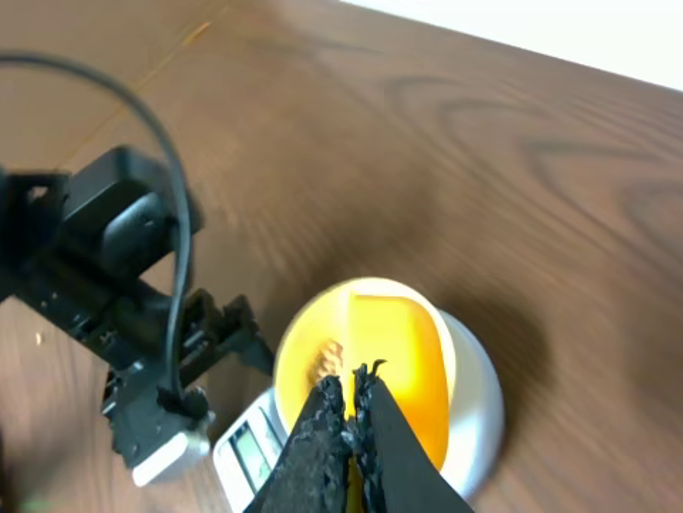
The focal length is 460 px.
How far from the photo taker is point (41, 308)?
28.2cm

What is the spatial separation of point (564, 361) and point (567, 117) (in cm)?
22.5

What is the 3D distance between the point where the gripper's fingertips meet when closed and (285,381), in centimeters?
22.8

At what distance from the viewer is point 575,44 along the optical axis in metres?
0.43

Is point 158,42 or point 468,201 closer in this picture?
point 468,201

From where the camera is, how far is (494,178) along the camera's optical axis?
1.367ft

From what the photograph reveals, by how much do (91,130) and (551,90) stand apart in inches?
31.39

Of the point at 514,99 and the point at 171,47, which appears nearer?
the point at 514,99

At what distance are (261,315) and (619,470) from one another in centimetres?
31.2

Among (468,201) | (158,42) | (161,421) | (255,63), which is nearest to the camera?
(161,421)

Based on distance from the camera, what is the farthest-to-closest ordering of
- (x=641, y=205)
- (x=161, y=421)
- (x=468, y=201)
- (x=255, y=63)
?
(x=255, y=63), (x=468, y=201), (x=641, y=205), (x=161, y=421)

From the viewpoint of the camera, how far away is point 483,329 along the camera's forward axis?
0.35 meters

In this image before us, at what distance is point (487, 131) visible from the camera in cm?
44.8

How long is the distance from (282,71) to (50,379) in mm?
511

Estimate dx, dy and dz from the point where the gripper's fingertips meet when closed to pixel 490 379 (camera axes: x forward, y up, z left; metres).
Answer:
(0.210, -0.047, -0.099)

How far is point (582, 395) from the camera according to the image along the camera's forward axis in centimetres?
30.2

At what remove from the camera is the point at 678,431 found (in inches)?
10.71

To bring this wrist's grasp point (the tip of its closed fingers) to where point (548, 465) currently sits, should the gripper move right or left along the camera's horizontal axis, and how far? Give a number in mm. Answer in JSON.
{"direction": "right", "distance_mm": 132}

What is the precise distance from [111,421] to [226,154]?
400mm

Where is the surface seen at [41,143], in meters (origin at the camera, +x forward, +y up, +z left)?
(0.824, 0.206, 0.545)

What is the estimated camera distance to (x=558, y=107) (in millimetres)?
426

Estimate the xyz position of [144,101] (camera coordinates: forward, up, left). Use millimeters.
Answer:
(832, 282, 359)

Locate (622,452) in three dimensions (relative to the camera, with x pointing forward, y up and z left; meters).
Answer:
(0.278, -0.118, -0.169)

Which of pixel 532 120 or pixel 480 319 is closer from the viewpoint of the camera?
pixel 480 319

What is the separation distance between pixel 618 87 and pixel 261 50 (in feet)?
1.73

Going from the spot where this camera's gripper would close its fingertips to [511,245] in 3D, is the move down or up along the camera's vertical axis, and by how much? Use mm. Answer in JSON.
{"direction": "up", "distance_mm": 43}

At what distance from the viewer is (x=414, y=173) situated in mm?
462
